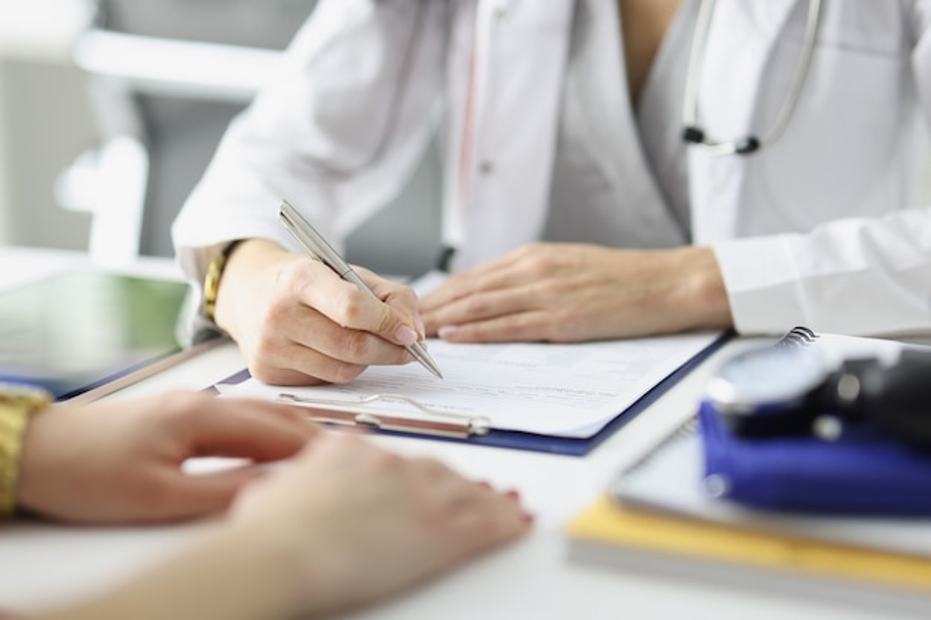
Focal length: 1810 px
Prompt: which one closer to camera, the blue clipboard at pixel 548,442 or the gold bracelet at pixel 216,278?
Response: the blue clipboard

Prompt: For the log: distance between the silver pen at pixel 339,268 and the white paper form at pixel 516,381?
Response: ~0.118 m

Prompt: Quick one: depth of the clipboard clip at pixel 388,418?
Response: ~0.949 m

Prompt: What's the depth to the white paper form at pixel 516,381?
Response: ~1.023 m

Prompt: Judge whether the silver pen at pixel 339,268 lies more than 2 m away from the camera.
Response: no

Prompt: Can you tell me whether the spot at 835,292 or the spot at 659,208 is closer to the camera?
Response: the spot at 835,292

